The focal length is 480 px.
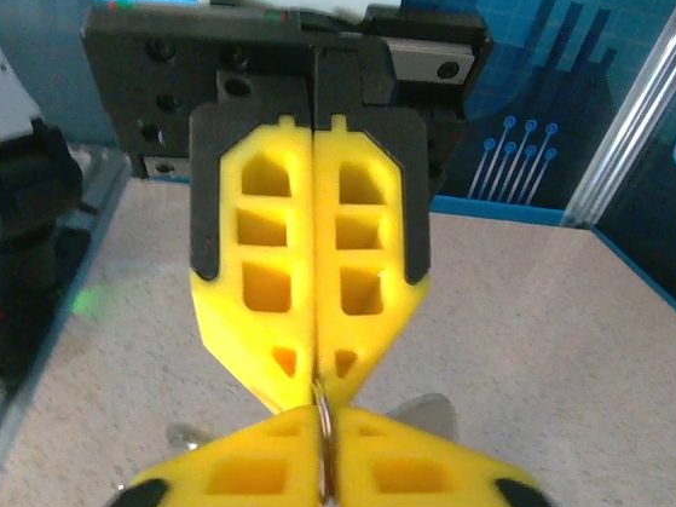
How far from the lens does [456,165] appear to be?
76.6cm

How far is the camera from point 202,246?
9.4cm

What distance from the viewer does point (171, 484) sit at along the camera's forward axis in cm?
6.2

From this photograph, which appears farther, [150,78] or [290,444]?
[150,78]

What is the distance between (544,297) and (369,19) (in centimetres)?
53.7

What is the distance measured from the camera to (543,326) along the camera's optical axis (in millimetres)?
534

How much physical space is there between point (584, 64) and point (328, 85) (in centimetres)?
73.4

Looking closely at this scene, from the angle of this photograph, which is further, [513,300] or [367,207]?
[513,300]

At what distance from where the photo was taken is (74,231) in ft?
1.579

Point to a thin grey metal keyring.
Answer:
[322,415]

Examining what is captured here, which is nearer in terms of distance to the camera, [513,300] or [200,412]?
[200,412]

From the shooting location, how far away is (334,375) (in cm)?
9.5

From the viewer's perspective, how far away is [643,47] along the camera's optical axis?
2.290 feet

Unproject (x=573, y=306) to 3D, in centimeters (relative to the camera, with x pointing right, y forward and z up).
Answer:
(28.6, 58.1, -6.5)

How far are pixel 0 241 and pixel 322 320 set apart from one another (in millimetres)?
328

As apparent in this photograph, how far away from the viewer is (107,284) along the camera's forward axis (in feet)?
1.435

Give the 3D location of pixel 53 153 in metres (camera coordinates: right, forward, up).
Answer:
(-0.209, 0.338, 0.074)

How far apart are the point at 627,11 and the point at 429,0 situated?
28.4 centimetres
